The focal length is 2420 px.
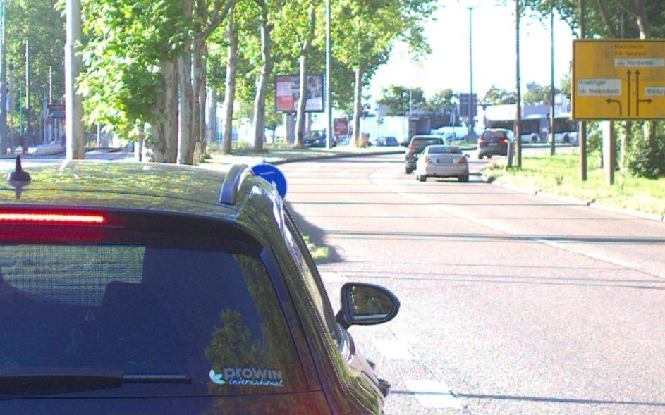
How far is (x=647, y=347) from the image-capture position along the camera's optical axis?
18.2 meters

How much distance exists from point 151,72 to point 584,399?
2689cm

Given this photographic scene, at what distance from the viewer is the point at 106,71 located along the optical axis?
1604 inches

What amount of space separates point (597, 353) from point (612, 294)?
23.5ft

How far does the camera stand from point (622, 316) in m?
21.3

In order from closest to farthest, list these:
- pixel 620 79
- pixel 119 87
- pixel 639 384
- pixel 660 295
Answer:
pixel 639 384, pixel 660 295, pixel 119 87, pixel 620 79

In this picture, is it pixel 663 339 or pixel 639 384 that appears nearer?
pixel 639 384

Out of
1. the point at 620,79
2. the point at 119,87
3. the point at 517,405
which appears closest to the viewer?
the point at 517,405

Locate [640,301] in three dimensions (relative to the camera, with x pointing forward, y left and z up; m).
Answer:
(23.38, -2.95, -0.90)

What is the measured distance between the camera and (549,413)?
13485 millimetres

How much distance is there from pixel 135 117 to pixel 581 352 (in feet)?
78.3

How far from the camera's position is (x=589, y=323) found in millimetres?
20338

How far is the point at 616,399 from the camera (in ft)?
47.2

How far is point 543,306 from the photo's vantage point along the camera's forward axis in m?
22.2

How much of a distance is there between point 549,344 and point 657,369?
1891mm

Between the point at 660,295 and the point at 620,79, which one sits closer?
the point at 660,295

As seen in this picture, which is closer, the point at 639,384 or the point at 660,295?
the point at 639,384

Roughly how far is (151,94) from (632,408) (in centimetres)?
2735

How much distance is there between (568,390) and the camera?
1471 centimetres

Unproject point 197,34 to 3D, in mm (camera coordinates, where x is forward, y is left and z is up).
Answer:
(40617, 2280, 2899)

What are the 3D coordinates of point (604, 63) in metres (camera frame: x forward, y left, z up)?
(67.75, -7.56, 3.98)

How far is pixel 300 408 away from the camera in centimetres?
490

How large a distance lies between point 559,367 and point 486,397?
79.2 inches
